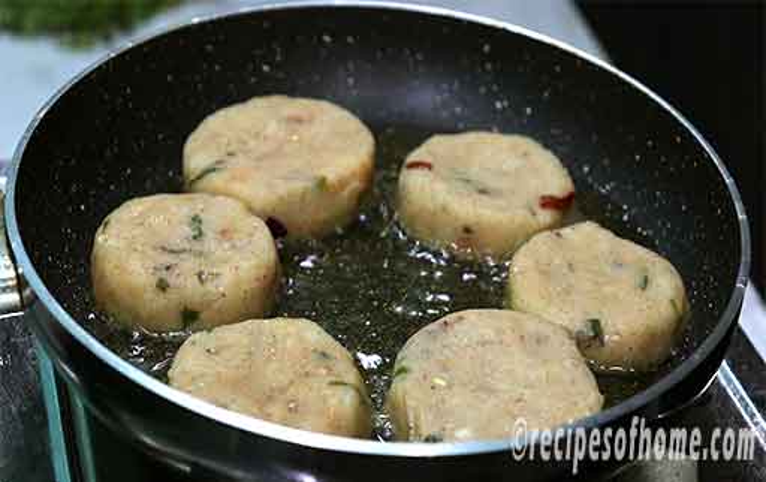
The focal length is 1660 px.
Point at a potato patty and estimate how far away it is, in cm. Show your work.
Position in the image: (488, 377)
Endpoints: (391, 386), (588, 370)
Apparent span = sqrt((588 - 391)**2 + (386 - 370)**2) = 198 px
Physical span ~ 6.0 cm
Depth = focal length * physical span / apparent span = 1660 * 6.0 / 198 = 50.3 cm
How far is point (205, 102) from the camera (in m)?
0.626
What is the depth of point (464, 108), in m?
0.637
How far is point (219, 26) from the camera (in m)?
0.620
